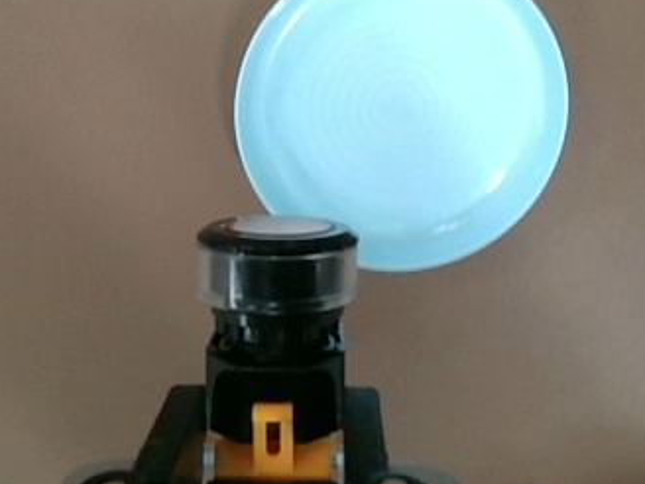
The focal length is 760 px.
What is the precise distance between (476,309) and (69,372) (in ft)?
0.87

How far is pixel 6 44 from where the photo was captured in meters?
0.42

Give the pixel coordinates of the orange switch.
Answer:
(274, 388)

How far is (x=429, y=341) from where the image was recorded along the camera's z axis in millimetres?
497

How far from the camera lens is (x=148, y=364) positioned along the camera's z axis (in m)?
0.50

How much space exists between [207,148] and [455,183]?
0.15 metres

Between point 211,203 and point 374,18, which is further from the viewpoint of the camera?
point 211,203

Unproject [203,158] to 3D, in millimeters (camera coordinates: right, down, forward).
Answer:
(-70, -50, 447)

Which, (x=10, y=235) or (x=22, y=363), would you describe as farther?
(x=22, y=363)

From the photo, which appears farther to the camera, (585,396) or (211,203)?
(585,396)

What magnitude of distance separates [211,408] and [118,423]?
1.306 ft

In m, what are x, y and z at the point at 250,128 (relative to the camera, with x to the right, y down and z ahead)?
(-0.041, -0.064, 0.428)

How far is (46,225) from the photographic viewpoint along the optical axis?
1.511ft

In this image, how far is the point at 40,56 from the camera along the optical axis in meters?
0.42

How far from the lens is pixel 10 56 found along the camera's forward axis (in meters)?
0.42

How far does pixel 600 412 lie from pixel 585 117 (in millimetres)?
204

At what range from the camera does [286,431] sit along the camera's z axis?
13.9 centimetres

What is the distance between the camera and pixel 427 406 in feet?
1.69
